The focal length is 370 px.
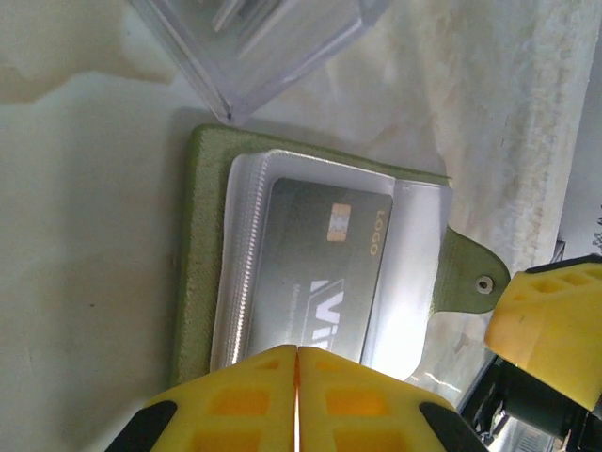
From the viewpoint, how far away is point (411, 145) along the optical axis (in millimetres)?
160

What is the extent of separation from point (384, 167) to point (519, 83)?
0.183m

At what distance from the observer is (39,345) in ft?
0.231

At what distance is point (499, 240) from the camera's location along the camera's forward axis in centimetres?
30.0

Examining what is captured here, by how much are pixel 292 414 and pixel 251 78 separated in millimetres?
65

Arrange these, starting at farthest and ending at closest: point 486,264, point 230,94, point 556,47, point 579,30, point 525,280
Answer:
point 579,30
point 556,47
point 486,264
point 525,280
point 230,94

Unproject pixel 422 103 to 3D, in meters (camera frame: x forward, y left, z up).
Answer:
(0.160, -0.056, 0.055)

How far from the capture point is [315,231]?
104 mm

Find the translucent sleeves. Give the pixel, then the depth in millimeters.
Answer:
(419, 282), 169 millimeters

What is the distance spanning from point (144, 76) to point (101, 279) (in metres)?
0.042

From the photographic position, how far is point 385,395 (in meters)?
0.067

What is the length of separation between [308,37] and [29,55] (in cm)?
4.6

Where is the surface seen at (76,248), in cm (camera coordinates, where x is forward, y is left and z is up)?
(7.2, 4.3, -0.4)

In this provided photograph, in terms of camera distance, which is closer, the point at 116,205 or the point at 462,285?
the point at 116,205

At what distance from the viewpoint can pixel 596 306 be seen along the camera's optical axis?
0.123 m

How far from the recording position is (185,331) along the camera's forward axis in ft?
0.286

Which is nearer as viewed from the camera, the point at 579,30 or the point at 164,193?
the point at 164,193

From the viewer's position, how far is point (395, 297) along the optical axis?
152mm
